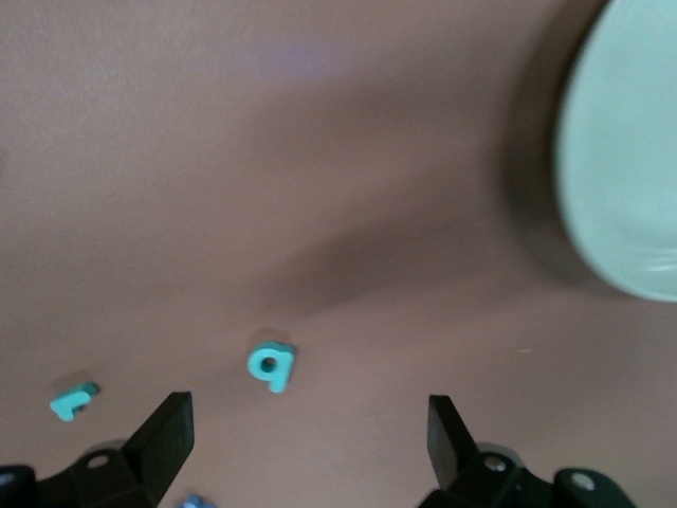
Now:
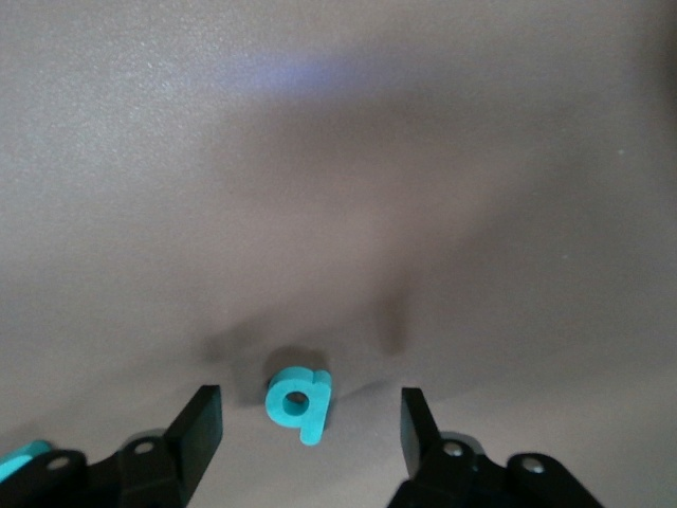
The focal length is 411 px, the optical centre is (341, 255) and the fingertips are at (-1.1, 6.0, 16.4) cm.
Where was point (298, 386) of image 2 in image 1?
[271, 354]
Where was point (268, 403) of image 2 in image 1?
[249, 363]
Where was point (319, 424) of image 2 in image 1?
[284, 379]
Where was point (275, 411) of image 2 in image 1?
[253, 368]
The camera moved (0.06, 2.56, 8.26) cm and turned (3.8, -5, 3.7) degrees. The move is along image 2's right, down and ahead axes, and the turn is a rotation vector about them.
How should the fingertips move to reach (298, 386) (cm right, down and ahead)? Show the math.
Match in image 1: (271, 354)
Lens distortion: small
Corrected for the turn = (271, 354) rotated by (-3.8, 5, -3.7) degrees = (314, 385)
Shift in x = 314 - 298 = 16 px
Pixels from centre = 314 - 341 = -27 px
Depth = (focal length * move right - pixels from centre * move ahead) / shift = (411 * 0.06 - (-27) * 8.26) / 16 = (24.66 - (-223.02)) / 16 = 247.68 / 16 = 15.5 cm
Right of the camera = (x - centre x) * depth / focal length = (298 - 341) * 15.5 / 411 = -1.6 cm
Down from the camera = (y - centre y) * depth / focal length = (386 - 255) * 15.5 / 411 = 4.9 cm
Offset = (right, down, depth) - fingertips = (-1.6, 4.9, 15.5) - (-1.1, 6.0, 16.4) = (-0.5, -1.1, -0.9) cm
Between the fingers? maybe
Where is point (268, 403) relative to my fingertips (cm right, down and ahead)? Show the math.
Match in image 1: (249, 363)
Lens distortion: small
Corrected for the turn = (249, 363) rotated by (-3.8, 5, -3.7) degrees = (293, 395)
Shift in x = 293 - 268 = 25 px
Pixels from centre = 293 - 341 = -48 px
Depth = (focal length * move right - pixels from centre * move ahead) / shift = (411 * 0.06 - (-48) * 8.26) / 25 = (24.66 - (-396.48)) / 25 = 421.14 / 25 = 16.8 cm
Right of the camera = (x - centre x) * depth / focal length = (268 - 341) * 16.8 / 411 = -3.0 cm
Down from the camera = (y - centre y) * depth / focal length = (403 - 255) * 16.8 / 411 = 6.0 cm
Offset = (right, down, depth) - fingertips = (-3.0, 6.0, 16.8) - (-1.1, 6.0, 16.4) = (-1.9, 0.0, 0.4) cm
Between the fingers? yes
